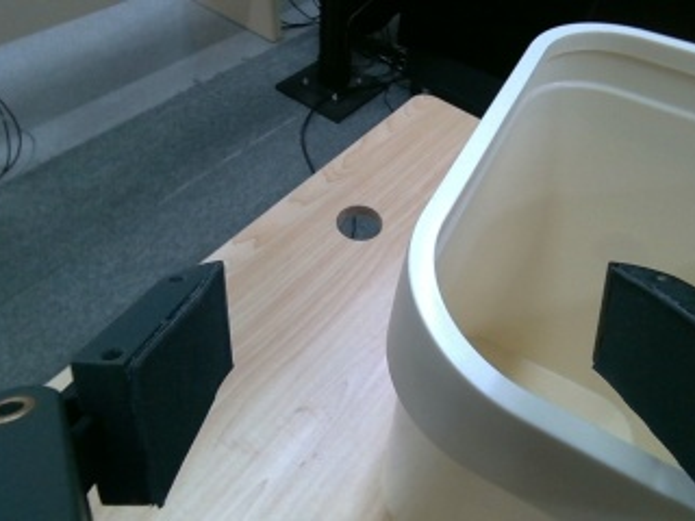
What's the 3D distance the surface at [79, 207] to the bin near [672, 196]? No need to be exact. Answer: 1.48 m.
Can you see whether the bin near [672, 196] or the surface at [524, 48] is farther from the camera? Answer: The surface at [524, 48].
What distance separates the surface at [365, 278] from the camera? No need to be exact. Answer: 0.47 m.
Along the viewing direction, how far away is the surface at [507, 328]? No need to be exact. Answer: 0.34 m.
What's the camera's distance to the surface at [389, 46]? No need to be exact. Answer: 1.79 m.
